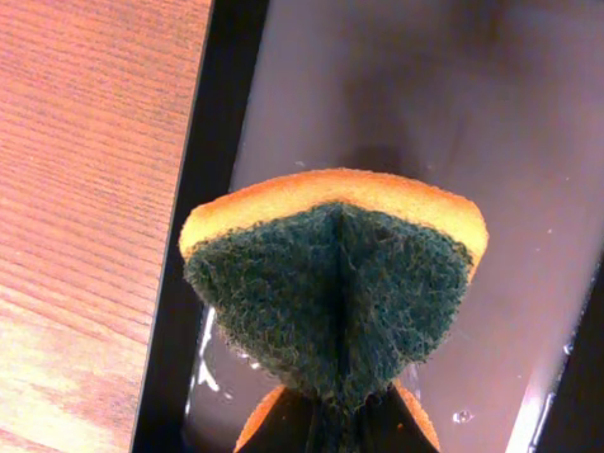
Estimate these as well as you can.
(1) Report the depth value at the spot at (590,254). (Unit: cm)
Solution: Maybe 17.5 centimetres.
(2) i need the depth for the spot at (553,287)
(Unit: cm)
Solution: Close to 18.0 centimetres.
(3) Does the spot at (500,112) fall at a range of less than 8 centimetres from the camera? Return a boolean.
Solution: False
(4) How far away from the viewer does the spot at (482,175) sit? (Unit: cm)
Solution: Maybe 17.8 centimetres.
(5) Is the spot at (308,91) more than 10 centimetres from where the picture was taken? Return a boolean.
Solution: True
